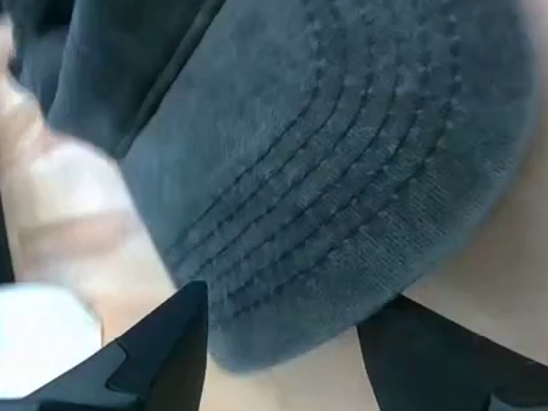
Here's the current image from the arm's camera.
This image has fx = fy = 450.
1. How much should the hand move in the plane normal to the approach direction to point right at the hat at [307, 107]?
Go 0.005 meters right and 0.045 meters up.
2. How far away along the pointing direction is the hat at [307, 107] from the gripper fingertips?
0.027 meters more.
